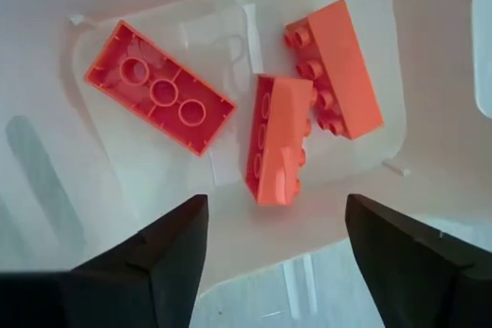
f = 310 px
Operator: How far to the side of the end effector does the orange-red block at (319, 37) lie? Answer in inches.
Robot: The left-right offset of the orange-red block at (319, 37) with respect to the end effector is 1.0 in to the right.
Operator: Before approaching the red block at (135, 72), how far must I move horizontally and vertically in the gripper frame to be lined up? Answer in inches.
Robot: The in-plane displacement from the gripper axis to the red block at (135, 72) amounts to 2.4 in to the left and 1.7 in up.
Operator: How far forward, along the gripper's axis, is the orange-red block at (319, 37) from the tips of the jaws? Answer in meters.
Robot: The approach-axis offset between the TCP and the orange-red block at (319, 37) is 0.061 m.
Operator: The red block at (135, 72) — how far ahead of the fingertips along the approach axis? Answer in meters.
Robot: The red block at (135, 72) lies ahead of the gripper tips, along the gripper axis, by 0.052 m.
